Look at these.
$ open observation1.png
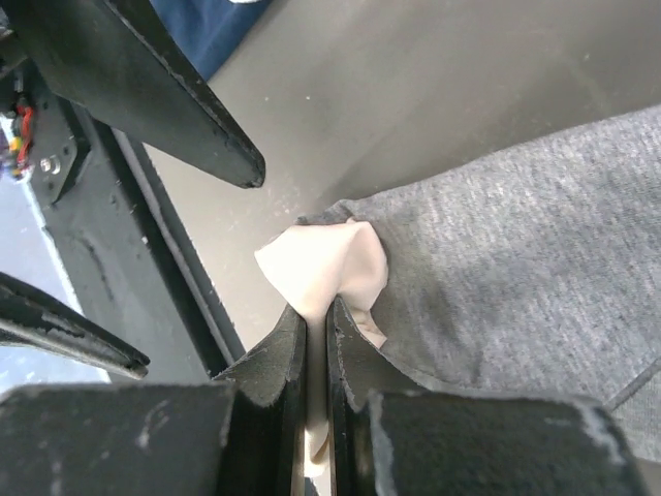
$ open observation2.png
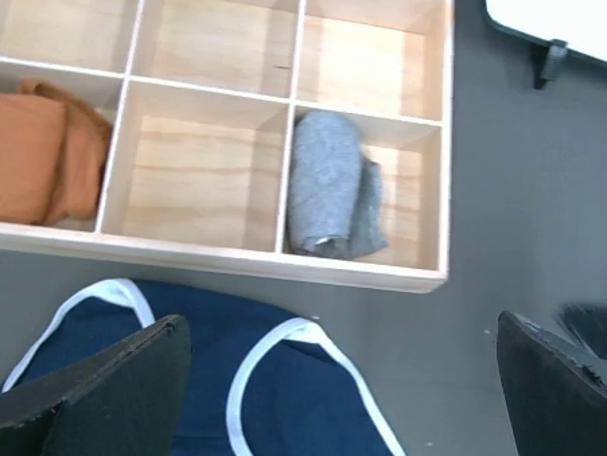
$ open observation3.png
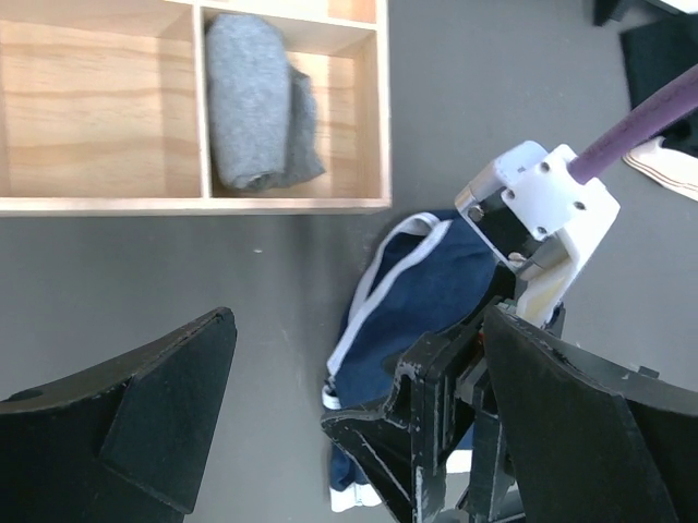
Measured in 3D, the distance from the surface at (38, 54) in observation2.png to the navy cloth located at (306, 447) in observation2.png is 13.5 in.
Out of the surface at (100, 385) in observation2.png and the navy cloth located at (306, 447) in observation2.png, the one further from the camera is the navy cloth located at (306, 447) in observation2.png.
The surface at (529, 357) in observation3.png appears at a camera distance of 4.2 in.
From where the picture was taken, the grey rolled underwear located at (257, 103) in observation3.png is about 9.7 in away.
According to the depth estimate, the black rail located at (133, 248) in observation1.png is 10.4 in from the camera.
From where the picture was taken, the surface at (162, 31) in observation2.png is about 16.6 in away.
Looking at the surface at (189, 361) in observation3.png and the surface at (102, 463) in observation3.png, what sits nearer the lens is the surface at (102, 463) in observation3.png.
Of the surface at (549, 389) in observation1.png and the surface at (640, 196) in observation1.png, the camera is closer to the surface at (640, 196) in observation1.png.
